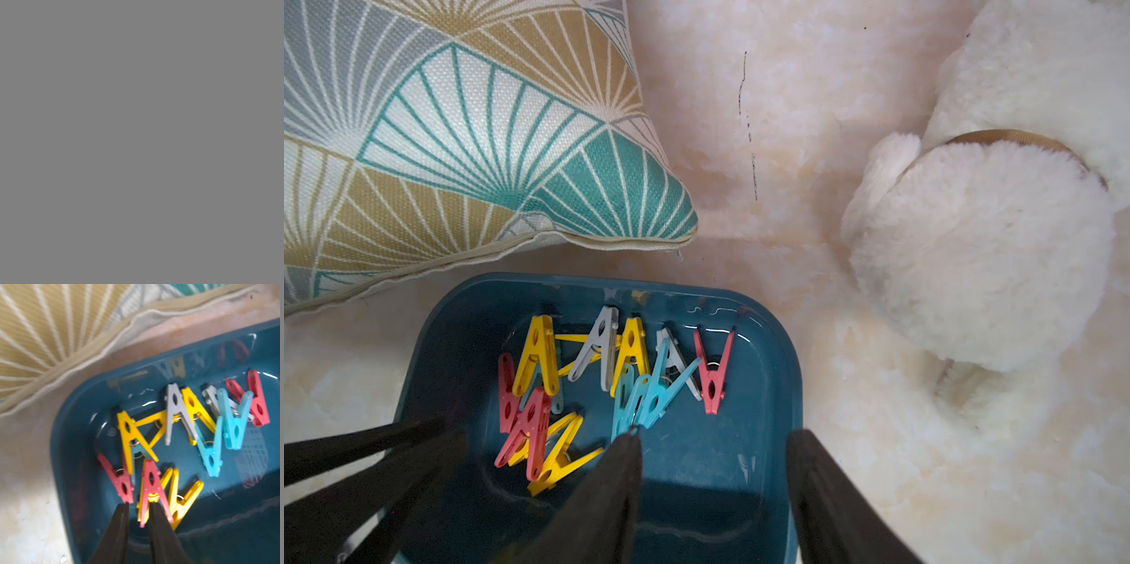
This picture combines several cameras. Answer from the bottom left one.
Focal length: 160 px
### Hey, is the hand aimed at the red clothespin located at x=151, y=489 to within about 0.02 m? Return a boolean.
False

### Left or right of the claw is the storage box located at x=274, y=501?
right

### tcp to the red clothespin located at x=151, y=489 along the approach axis, how far
[meters] Just the number.
0.040

### Camera-to-storage box located at x=274, y=501 range? [meters] Just the number.
0.162

